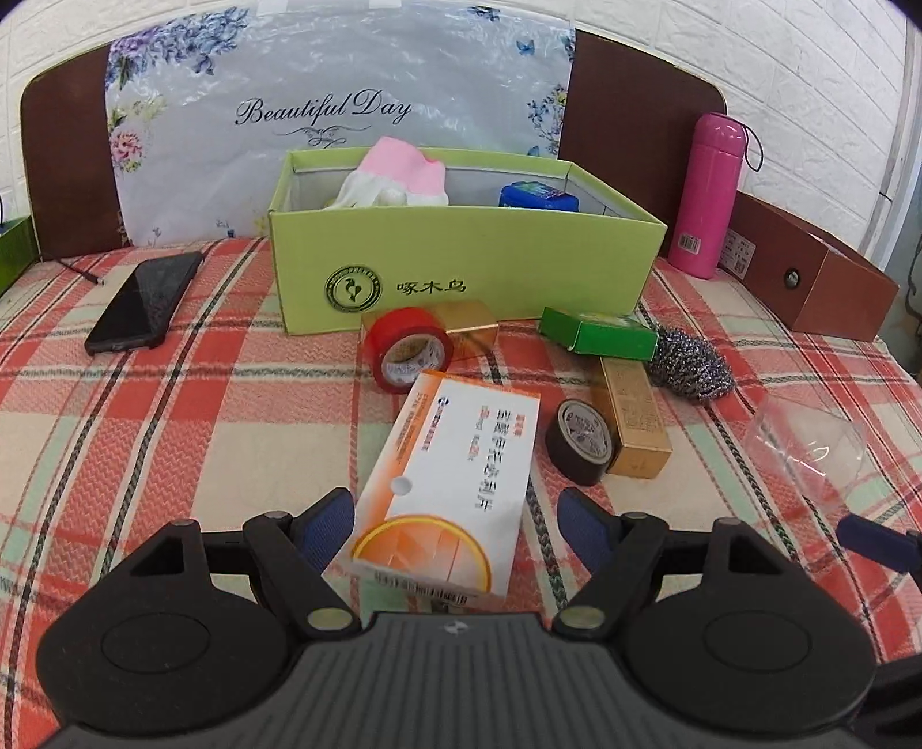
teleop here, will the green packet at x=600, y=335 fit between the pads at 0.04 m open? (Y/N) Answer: Y
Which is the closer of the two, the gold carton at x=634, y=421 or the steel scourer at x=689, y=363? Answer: The gold carton
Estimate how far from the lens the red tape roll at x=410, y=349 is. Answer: About 22.8 cm
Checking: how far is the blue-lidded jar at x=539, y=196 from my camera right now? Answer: About 32.6 cm
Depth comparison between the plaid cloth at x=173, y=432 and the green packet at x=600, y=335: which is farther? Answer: The green packet
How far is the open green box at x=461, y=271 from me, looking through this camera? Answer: About 26.7 cm
